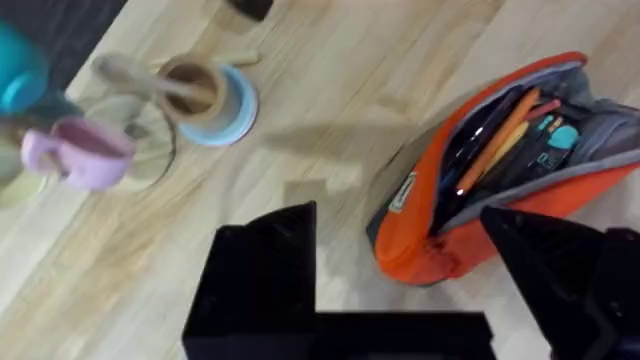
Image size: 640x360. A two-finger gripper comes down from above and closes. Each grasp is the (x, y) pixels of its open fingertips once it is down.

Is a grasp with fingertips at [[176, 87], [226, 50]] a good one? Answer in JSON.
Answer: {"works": false, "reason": "finger_hits_object"}

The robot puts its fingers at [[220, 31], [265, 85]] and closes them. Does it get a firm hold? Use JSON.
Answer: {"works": false, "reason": "slips"}

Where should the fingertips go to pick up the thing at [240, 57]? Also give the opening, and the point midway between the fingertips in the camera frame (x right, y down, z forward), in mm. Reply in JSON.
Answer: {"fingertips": [[111, 93], [200, 34]], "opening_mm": 84, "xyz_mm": [-126, -93, 284]}

